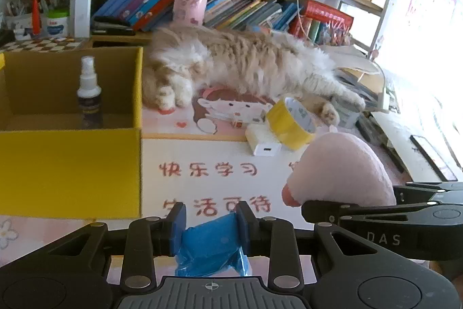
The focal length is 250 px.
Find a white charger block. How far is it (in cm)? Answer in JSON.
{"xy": [263, 142], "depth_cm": 37.0}
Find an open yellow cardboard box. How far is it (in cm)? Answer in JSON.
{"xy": [42, 170], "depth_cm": 18.0}
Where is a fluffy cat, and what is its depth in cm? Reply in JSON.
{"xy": [238, 64], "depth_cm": 51.4}
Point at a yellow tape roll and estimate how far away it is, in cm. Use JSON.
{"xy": [291, 122], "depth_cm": 38.0}
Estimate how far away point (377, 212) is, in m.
0.126
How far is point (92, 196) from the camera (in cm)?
21.5
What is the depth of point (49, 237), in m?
0.205
